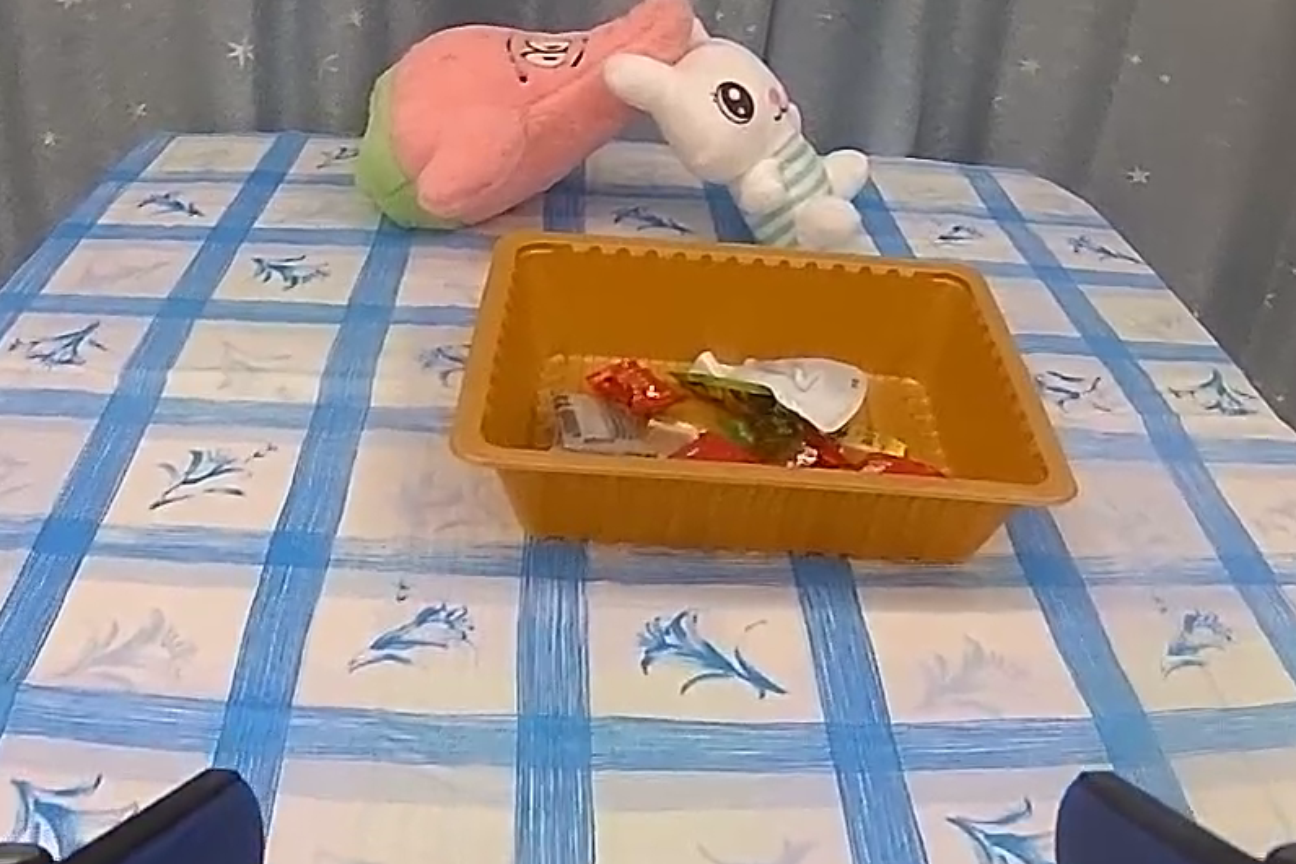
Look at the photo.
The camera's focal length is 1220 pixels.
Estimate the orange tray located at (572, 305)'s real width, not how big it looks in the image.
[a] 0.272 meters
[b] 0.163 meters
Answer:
a
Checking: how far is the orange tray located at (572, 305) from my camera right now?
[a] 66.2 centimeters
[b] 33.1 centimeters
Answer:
a
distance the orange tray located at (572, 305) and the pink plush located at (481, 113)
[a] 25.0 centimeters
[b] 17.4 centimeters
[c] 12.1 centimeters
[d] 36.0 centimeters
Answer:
b
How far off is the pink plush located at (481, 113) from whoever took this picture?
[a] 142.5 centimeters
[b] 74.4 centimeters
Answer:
b
